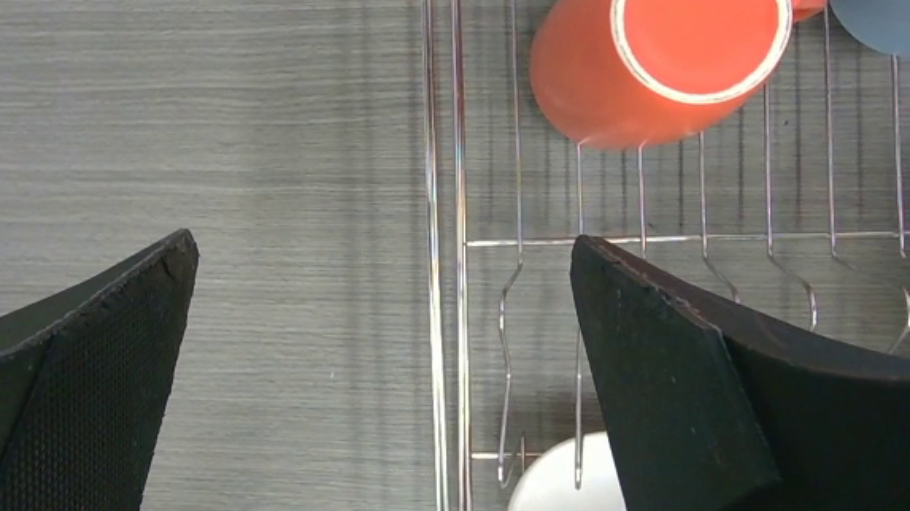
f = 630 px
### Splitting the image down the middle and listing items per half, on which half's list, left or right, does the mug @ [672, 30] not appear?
left

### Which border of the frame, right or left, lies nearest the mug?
right

